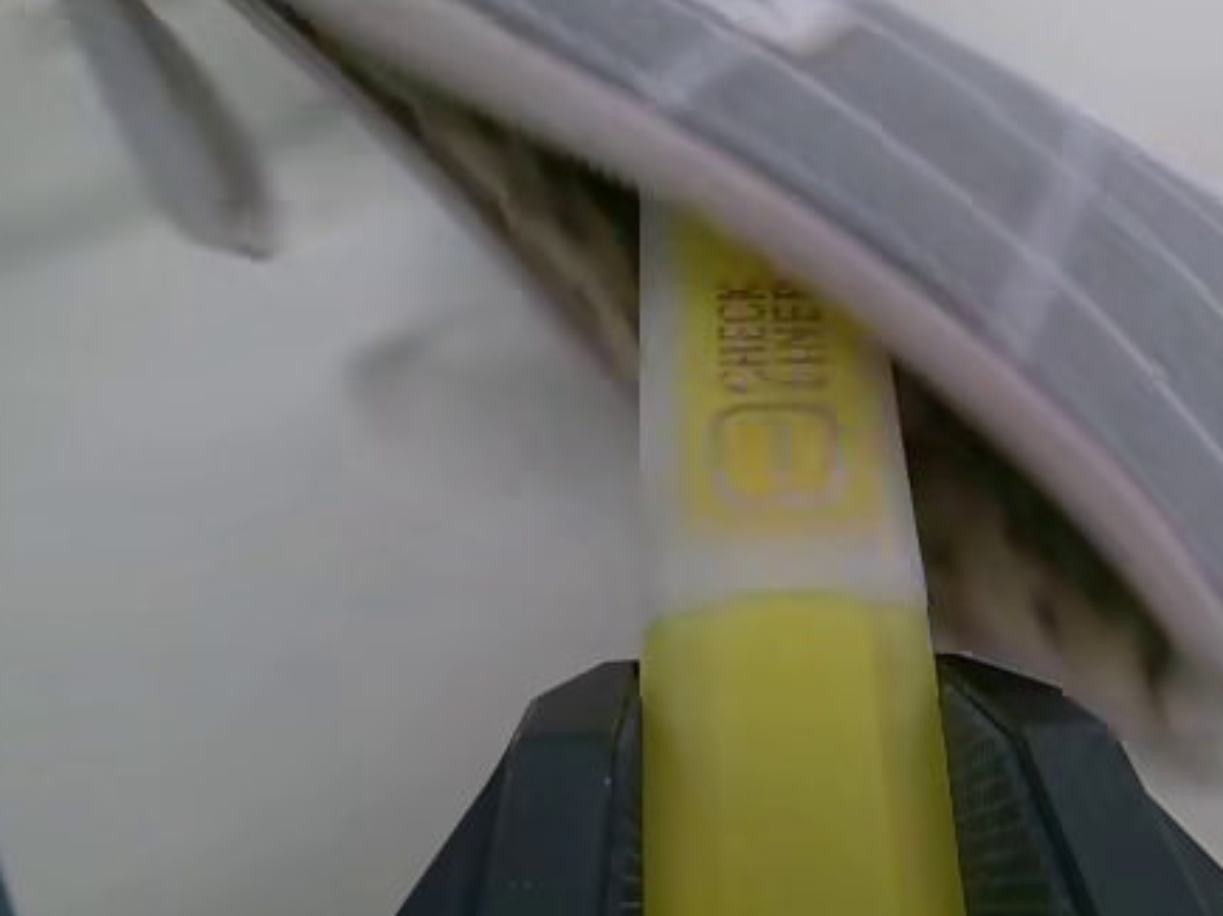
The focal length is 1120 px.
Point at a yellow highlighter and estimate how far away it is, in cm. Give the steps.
Pixel: (787, 691)
Edge pixels: (646, 637), (927, 634)
Span in pixels = √((927 − 646)² + (637 − 634)²) = 281 px
True span ≈ 2.3 cm
Depth = focal length × true span / span in pixels = 1120 × 2.3 / 281 = 9.2 cm
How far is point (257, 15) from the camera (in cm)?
11.0
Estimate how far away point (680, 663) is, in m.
0.09
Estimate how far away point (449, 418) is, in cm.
18.6
